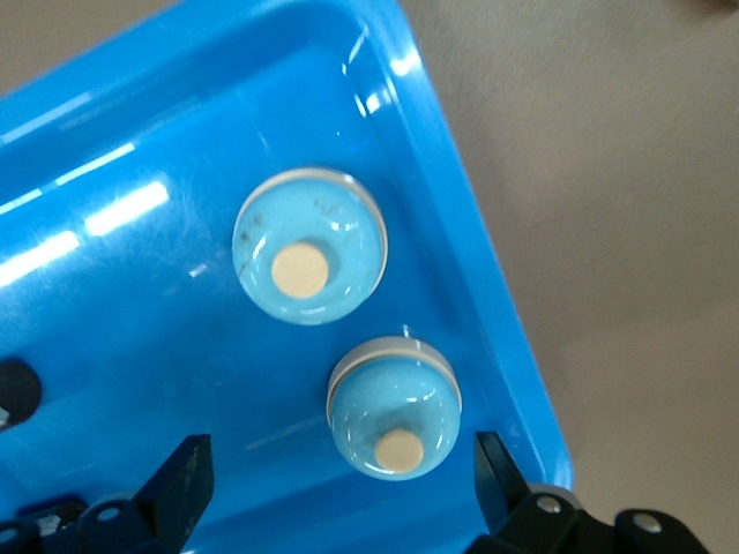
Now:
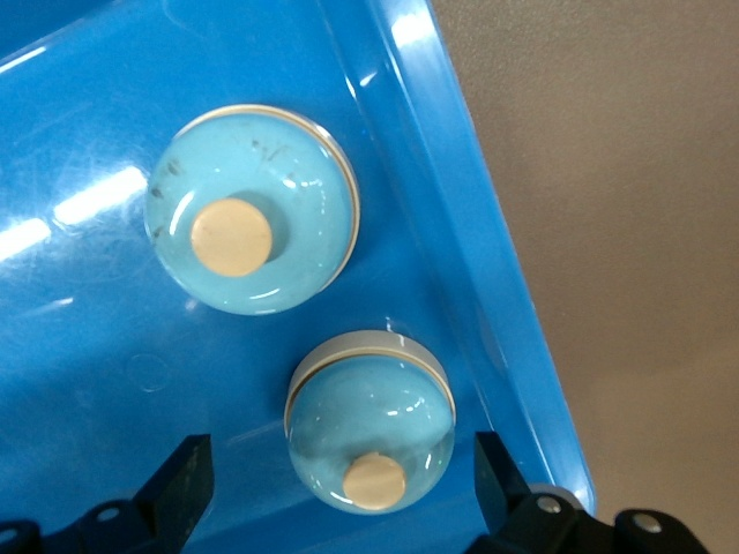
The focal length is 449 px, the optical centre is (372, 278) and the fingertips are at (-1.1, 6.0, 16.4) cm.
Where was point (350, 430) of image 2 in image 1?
[380, 413]
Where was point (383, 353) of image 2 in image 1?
[404, 354]
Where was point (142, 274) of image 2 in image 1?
[218, 291]
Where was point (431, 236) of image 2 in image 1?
[437, 255]
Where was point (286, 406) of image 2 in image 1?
[328, 397]
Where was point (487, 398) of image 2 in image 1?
[486, 389]
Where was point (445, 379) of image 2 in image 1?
[452, 374]
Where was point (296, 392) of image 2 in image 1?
[336, 386]
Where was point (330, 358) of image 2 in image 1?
[362, 358]
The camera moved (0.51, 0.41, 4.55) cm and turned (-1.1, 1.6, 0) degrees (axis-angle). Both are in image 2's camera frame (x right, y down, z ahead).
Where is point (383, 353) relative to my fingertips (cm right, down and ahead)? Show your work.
Match in image 1: (404, 354)
Lens distortion: small
Corrected for the turn = (404, 354) rotated by (1.1, -1.6, 0) degrees = (391, 345)
Disparity in x = 391 - 383 = 8 px, too small to triangulate
Depth by eye ~ 15.2 cm
Right of the camera = (x - centre x) * depth / focal length = (383 - 372) * 15.2 / 449 = 0.4 cm
Down from the camera = (y - centre y) * depth / focal length = (353 - 278) * 15.2 / 449 = 2.5 cm
From the fingertips = (right, down, depth) - fingertips = (0.4, 2.5, 15.2) - (-1.1, 6.0, 16.4) = (1.5, -3.5, -1.2) cm
If I closed now, would that point be between the fingertips? no
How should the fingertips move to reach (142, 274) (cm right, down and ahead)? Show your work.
Match in image 1: (218, 291)
Lens distortion: small
Corrected for the turn = (218, 291) rotated by (1.1, -1.6, 0) degrees = (204, 282)
Disparity in x = 204 - 142 = 62 px
Pixels from centre = 204 - 372 = -168 px
Depth = (focal length * move right - pixels from centre * move ahead) / disparity = (449 * 0.51 - (-168) * 4.55) / 62 = (228.99 - (-764.4)) / 62 = 993.39 / 62 = 16.0 cm
Right of the camera = (x - centre x) * depth / focal length = (142 - 372) * 16.0 / 449 = -8.2 cm
Down from the camera = (y - centre y) * depth / focal length = (274 - 278) * 16.0 / 449 = -0.1 cm
From the fingertips = (right, down, depth) - fingertips = (-8.2, -0.1, 16.0) - (-1.1, 6.0, 16.4) = (-7.1, -6.1, -0.4) cm
If I closed now, would that point be between the fingertips? no
